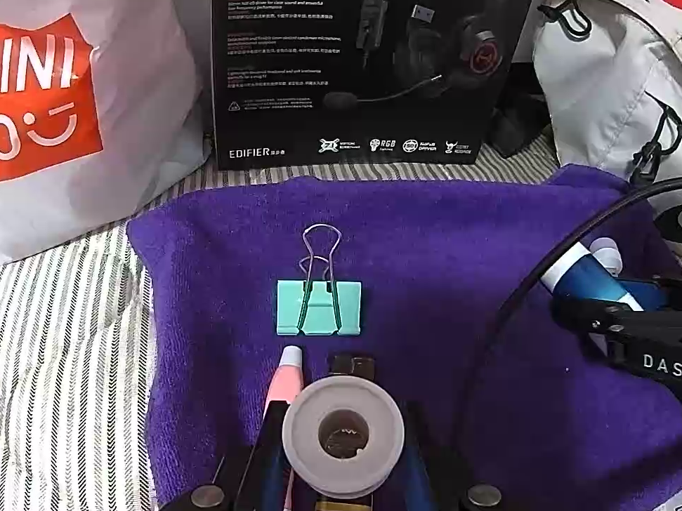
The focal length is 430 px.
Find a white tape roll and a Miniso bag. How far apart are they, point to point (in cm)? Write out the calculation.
White tape roll: at (344, 429), depth ≈ 10.7 cm
Miniso bag: at (28, 68), depth ≈ 12.5 cm
Gap across the image ≈ 18.7 cm
Depth gap = 12.5 - 10.7 = 1.8 cm
Straight-line distance = sqrt(gap across the image^2 + depth gap^2) = sqrt(18.7^2 + 1.8^2) = 18.8 cm
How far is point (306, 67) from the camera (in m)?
0.241
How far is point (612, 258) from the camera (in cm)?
25.4
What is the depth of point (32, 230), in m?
0.206
